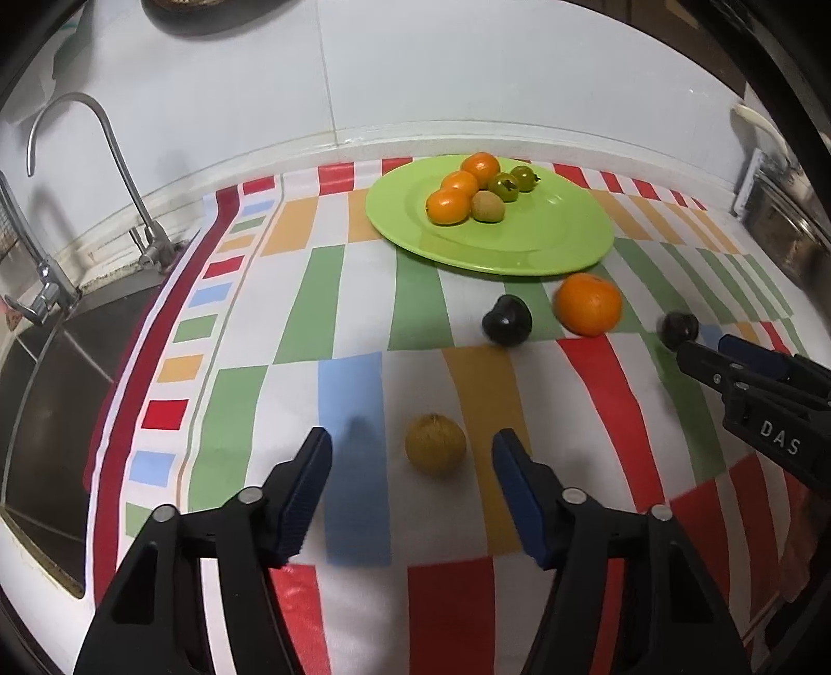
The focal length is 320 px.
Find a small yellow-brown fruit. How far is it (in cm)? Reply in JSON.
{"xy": [434, 450], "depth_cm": 12.3}
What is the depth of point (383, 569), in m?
0.110
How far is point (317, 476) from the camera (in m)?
0.095
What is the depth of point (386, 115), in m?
0.284
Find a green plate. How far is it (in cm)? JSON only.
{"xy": [546, 243], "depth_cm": 22.6}
